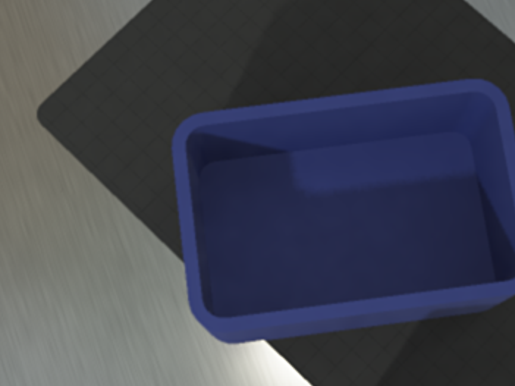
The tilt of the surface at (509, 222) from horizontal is 90°.
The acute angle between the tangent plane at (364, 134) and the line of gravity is 0°.
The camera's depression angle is 76°.
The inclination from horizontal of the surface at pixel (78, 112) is 0°.
